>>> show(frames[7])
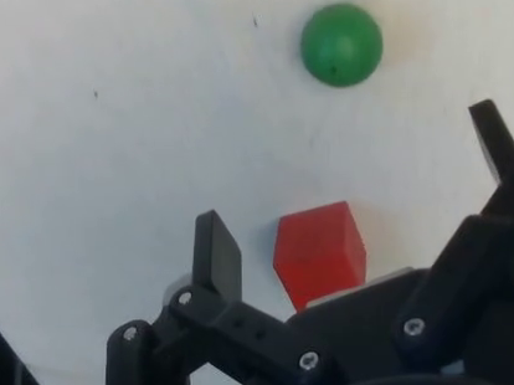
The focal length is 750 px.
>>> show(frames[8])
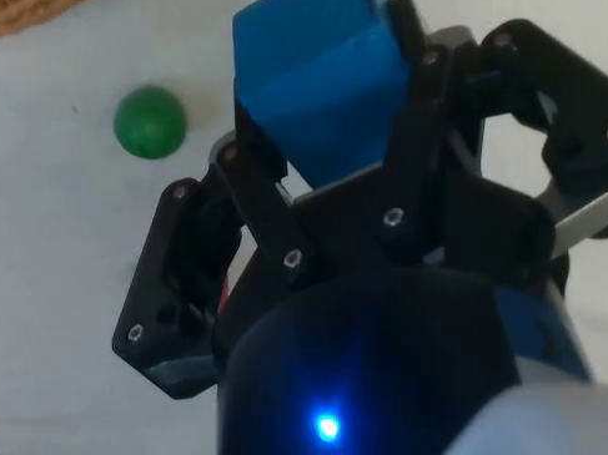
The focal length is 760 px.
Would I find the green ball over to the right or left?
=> left
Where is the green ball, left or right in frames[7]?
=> right
